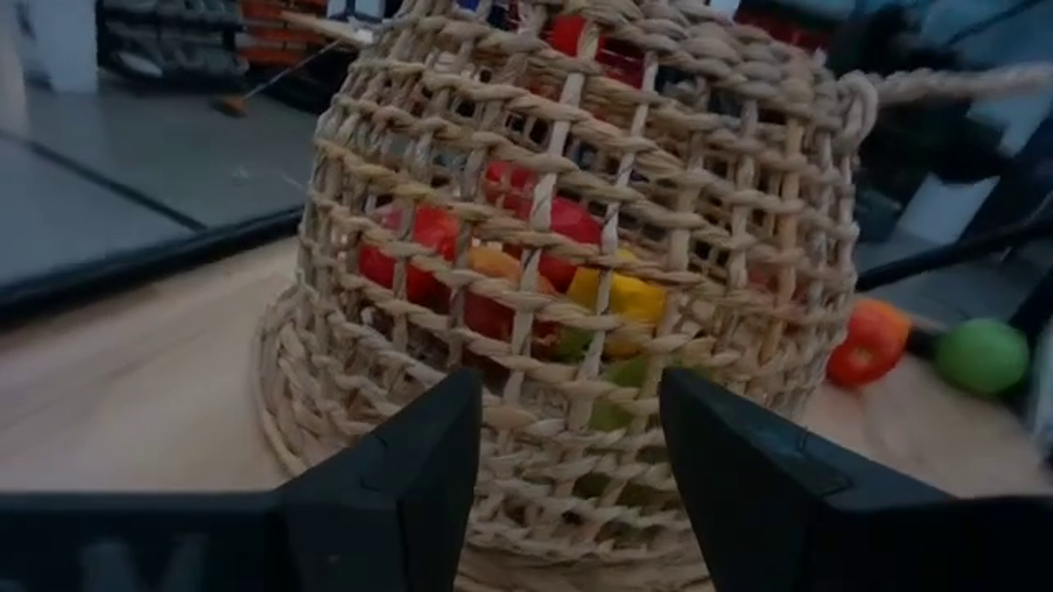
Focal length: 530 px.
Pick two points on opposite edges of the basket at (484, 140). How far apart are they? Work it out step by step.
Real span ≈ 27.3 cm
Edge pixels: (355, 63), (821, 375)
Span in pixels = √((821 − 355)² + (375 − 63)²) = 561 px
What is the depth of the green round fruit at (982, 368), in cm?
61.4
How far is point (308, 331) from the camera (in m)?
0.262
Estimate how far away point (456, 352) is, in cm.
20.9
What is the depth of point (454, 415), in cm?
8.1
